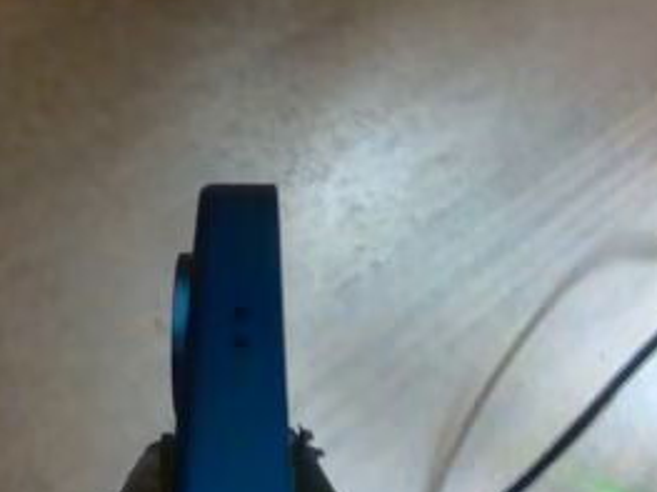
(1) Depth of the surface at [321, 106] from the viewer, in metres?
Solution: about 0.175m
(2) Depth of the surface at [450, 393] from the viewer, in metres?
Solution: about 0.260m
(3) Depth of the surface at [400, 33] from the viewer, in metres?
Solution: about 0.185m
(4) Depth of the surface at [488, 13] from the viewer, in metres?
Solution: about 0.206m
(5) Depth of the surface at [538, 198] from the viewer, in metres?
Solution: about 0.256m
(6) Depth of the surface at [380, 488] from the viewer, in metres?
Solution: about 0.249m
